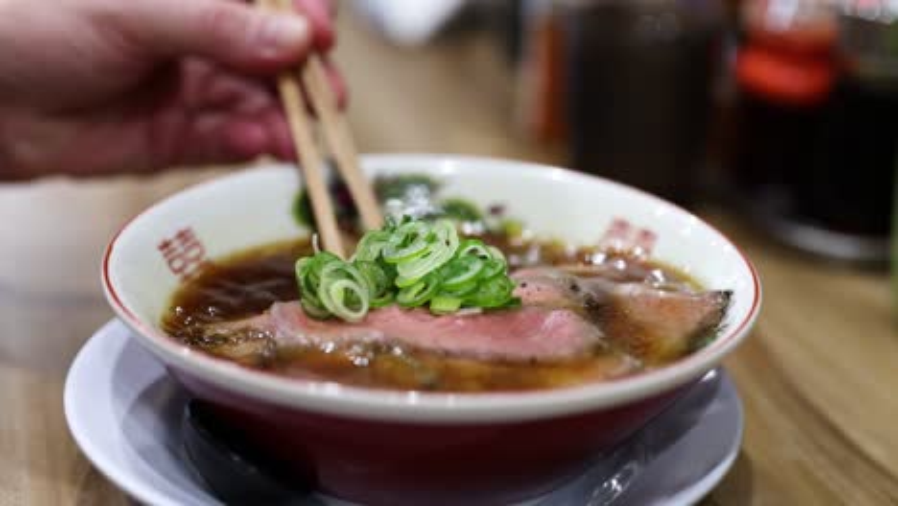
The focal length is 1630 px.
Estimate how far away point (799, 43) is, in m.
0.802
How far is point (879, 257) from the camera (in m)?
0.794
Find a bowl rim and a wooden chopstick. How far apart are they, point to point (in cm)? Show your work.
Bowl rim: pixel (430, 401), depth: about 42.7 cm
Wooden chopstick: pixel (340, 140), depth: about 61.7 cm
Offset across the image: about 8.9 cm
Depth offset = 61.7 - 42.7 = 19.0 cm
Distance = sqrt(offset across the image^2 + depth offset^2) = sqrt(8.9^2 + 19.0^2) = 21.0 cm
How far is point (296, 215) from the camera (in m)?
0.613
